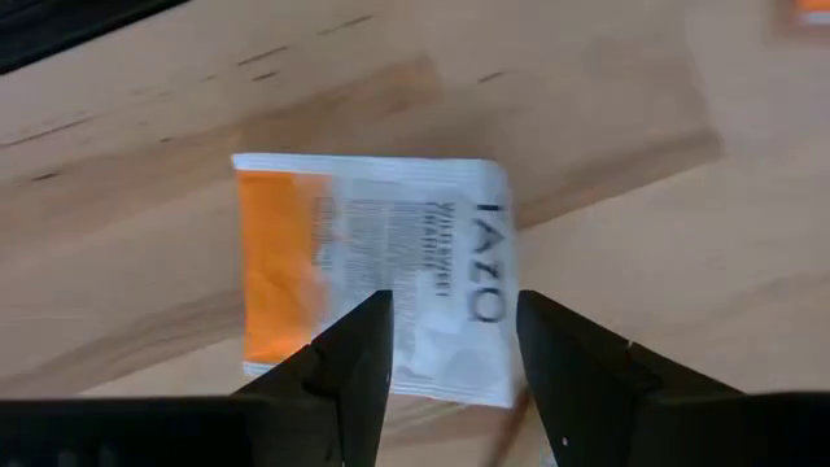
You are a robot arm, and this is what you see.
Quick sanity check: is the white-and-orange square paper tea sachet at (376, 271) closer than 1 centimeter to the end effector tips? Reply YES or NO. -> NO
